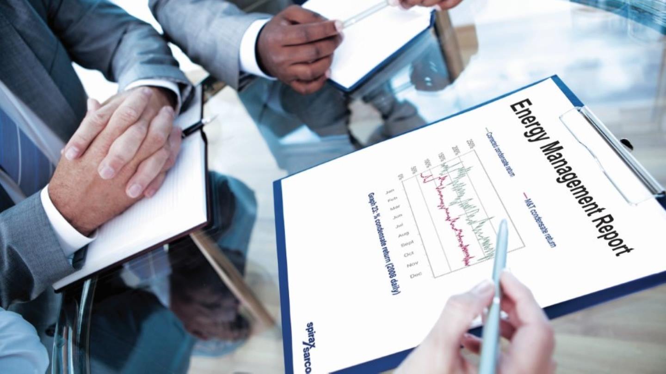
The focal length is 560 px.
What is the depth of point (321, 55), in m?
0.724
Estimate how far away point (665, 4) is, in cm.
69.0
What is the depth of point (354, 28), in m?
0.770
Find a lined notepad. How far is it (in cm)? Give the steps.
Position in the image: (157, 209)
Opposite edges: (57, 289), (205, 143)
Size in the image = sqrt((205 - 57)^2 + (289 - 143)^2) = 208 px
Real size ≈ 23.7 cm
Distance = focal length * real size / size in the image = 560 * 23.7 / 208 = 63.8 cm
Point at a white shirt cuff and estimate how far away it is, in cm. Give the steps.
Position in the image: (64, 227)
Opposite edges: (40, 194), (79, 249)
Size in the image = sqrt((79 - 40)^2 + (249 - 194)^2) = 67 px
Real size ≈ 7.6 cm
Distance = focal length * real size / size in the image = 560 * 7.6 / 67 = 63.5 cm
